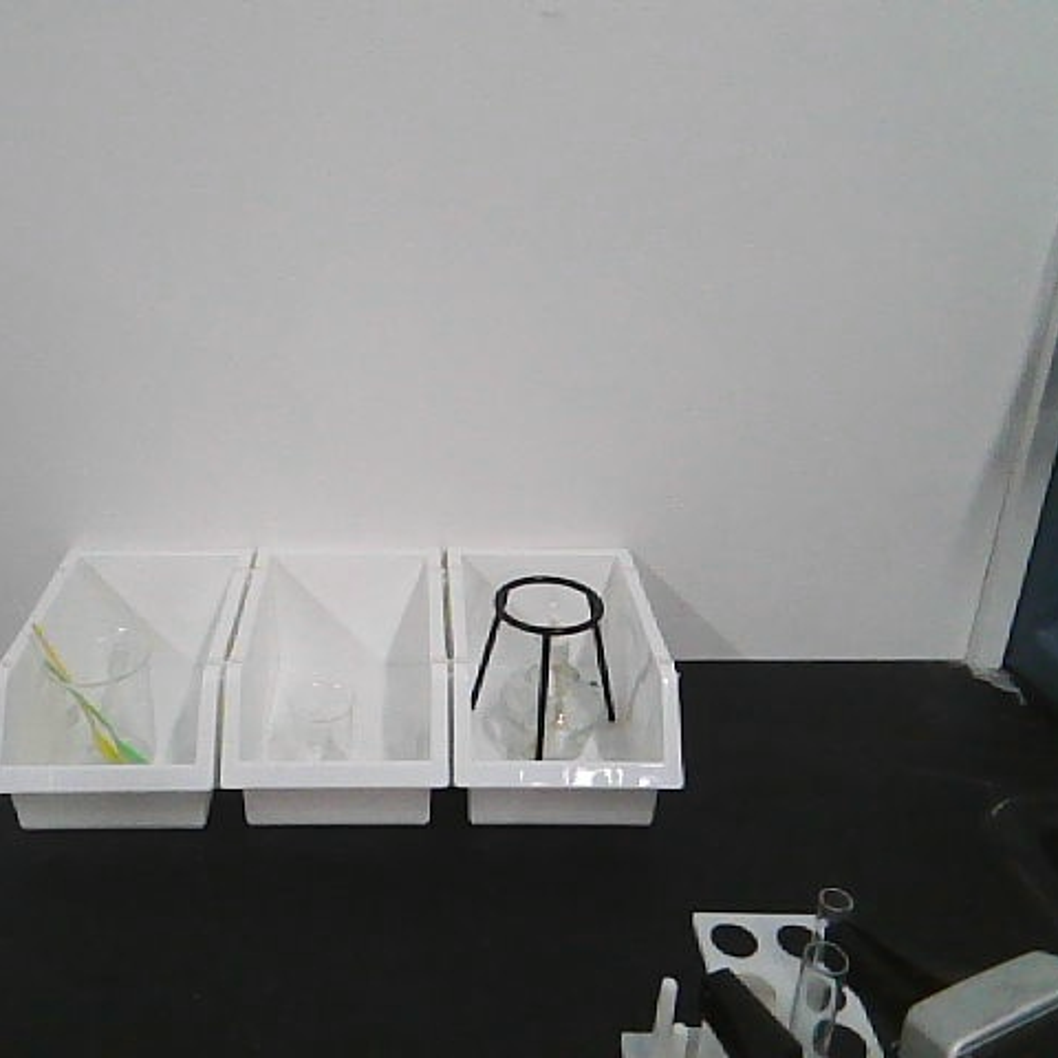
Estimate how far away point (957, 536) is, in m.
0.92
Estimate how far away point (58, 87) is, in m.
0.77
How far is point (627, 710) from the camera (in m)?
0.86
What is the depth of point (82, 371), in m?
0.85
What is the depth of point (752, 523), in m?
0.91
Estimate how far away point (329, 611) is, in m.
0.93
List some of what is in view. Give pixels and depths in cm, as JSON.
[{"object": "small clear glass dish", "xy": [329, 688], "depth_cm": 92.2}, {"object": "black wire tripod stand", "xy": [543, 631], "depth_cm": 92.3}, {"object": "clear glass flask", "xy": [574, 686], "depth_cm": 82.6}, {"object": "yellow green stirring rod", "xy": [113, 748], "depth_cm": 83.2}, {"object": "clear glass beaker", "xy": [109, 662], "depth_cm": 92.2}]
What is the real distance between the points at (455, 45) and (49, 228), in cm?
32.6
